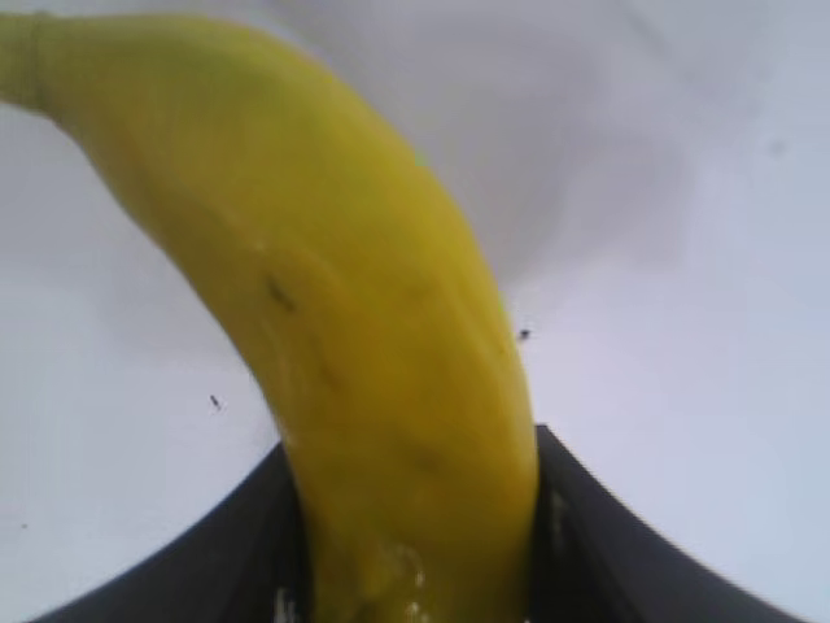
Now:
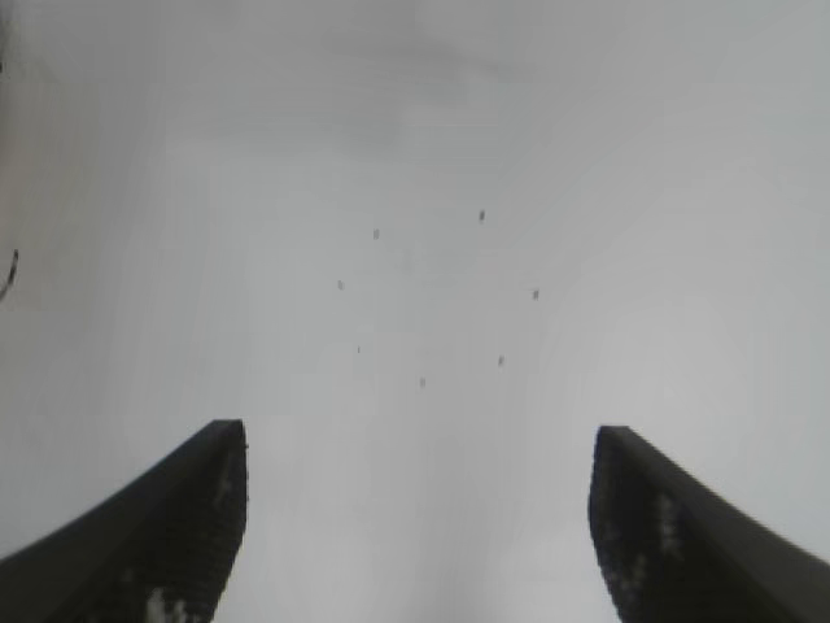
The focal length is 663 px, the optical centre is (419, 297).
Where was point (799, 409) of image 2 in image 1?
out of view
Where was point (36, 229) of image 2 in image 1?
out of view
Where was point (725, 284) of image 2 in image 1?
out of view
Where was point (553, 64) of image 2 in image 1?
[732, 38]
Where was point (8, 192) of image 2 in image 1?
out of view
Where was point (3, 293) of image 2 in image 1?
out of view
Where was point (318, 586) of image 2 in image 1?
out of view
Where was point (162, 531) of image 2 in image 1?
on the gripper
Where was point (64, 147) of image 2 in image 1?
out of view
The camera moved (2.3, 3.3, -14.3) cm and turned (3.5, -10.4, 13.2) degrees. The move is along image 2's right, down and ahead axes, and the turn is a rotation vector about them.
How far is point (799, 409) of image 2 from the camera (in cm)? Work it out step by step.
Same point in image 1: out of view, so can't triangulate
Estimated depth ~ 29.3 cm
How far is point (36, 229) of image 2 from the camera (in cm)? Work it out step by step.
Same point in image 1: out of view, so can't triangulate
Estimated depth ~ 30.7 cm
